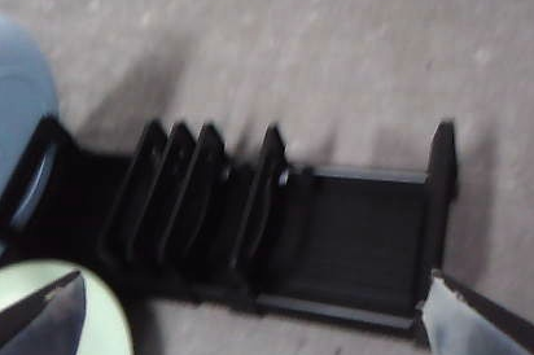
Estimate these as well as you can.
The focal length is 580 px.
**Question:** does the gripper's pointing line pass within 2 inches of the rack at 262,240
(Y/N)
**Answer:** N

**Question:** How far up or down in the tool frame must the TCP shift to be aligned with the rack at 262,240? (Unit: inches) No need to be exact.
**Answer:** down: 5

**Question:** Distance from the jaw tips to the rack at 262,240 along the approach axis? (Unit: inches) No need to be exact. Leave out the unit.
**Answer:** 10

